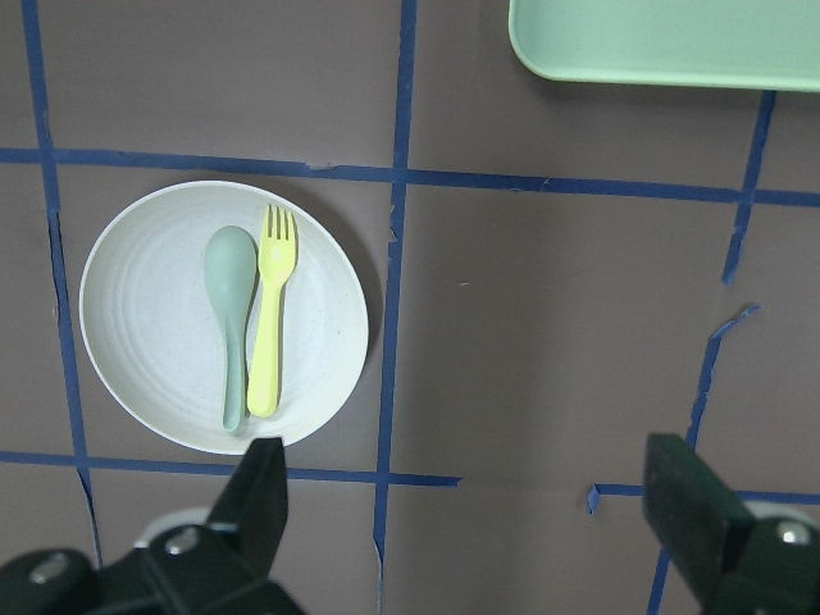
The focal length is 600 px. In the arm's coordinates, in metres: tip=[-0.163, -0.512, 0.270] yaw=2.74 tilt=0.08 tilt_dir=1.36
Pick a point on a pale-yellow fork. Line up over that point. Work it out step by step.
Pale-yellow fork: at (269, 322)
Spot straight below the gripper: (439, 251)
Offset right in the picture ≈ -0.122 m
Offset up in the picture ≈ -0.048 m
Picture right, in the arm's axes = (cos(yaw), sin(yaw)) = (cos(2.74), sin(2.74)) = (-0.920, 0.391)
Picture up, in the arm's axes = (-sin(yaw), cos(yaw)) = (-0.391, -0.920)
Move = offset right * picture right + offset up * picture up = -0.122 * (-0.920, 0.391) + (-0.048) * (-0.391, -0.920) = (0.131, -0.004) m
Goal = tip + move = (-0.163, -0.512) + (0.131, -0.004) = (-0.032, -0.516) m
Length of the move = sqrt(0.131^2 + (-0.004)^2) = 0.131 m
Lined up already (within 0.02 m)? 0.131 >= 0.02, so no
